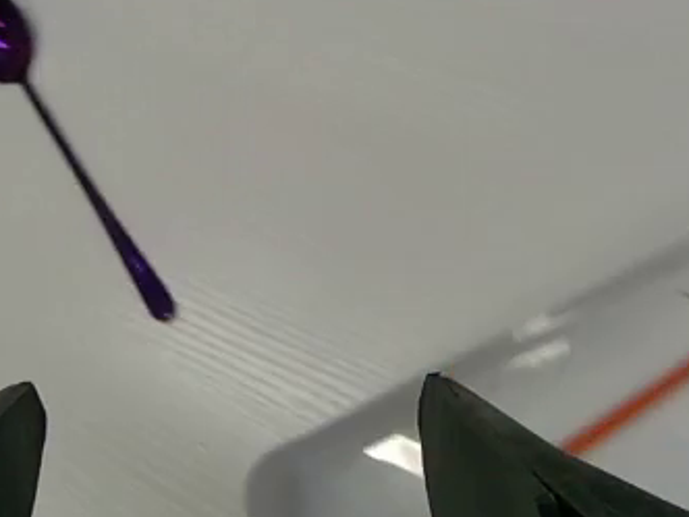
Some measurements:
Say the depth of the purple spoon at pixel x=73, y=171. (Unit: cm)
37.6 centimetres.
Compute the depth of the spot at x=291, y=397 in camera coordinates. (Unit: cm)
32.1 centimetres.
What distance is the spot at x=160, y=256 from the camera at, in cm?
35.3 centimetres.
What is the distance between the camera and the spot at x=88, y=59, in cm?
39.4 centimetres.
